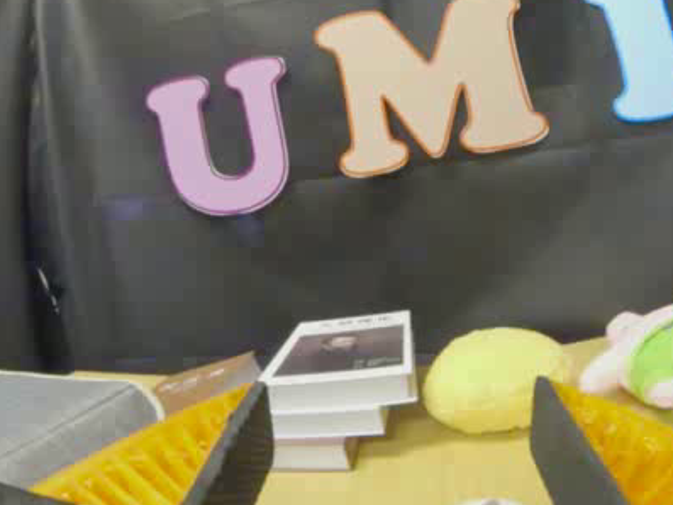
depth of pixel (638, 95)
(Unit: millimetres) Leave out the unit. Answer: 828
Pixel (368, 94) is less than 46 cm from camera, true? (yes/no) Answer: no
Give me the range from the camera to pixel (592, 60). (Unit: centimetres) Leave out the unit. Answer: 85.0
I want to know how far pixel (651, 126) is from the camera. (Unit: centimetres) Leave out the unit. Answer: 82.9
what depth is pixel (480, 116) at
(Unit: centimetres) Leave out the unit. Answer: 92.0
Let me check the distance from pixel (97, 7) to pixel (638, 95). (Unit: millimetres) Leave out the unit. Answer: 1196
